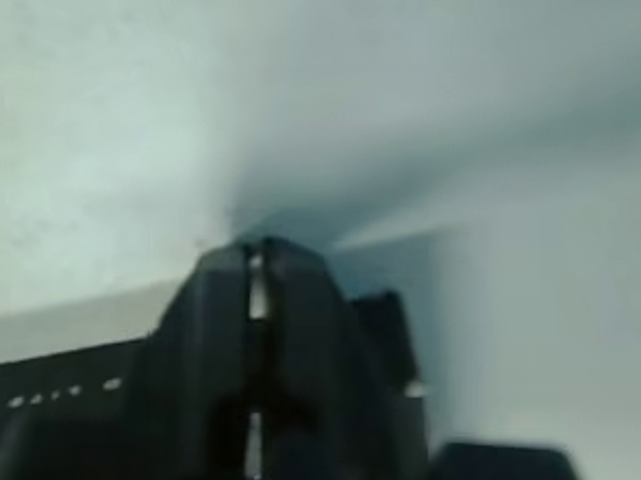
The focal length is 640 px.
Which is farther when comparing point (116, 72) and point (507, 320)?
point (507, 320)

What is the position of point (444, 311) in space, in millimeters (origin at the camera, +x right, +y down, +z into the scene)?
(24, 14, 128)

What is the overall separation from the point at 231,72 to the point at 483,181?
46 millimetres

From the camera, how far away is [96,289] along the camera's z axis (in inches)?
4.63

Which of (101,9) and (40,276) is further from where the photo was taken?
(40,276)

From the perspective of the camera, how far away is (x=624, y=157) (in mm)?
114

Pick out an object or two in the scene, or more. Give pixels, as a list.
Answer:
- lid [7,420]

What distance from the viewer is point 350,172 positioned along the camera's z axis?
0.111 metres

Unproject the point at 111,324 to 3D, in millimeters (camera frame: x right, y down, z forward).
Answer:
(-41, 17, 122)

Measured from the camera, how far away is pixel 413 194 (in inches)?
4.49

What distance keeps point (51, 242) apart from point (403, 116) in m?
0.065

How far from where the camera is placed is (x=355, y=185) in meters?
0.112

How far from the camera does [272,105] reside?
104 mm

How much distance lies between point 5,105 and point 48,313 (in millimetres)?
41

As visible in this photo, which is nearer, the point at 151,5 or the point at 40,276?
the point at 151,5

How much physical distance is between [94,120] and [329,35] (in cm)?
3.9

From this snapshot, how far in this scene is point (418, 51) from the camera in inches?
4.01

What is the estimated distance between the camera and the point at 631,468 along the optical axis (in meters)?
0.153
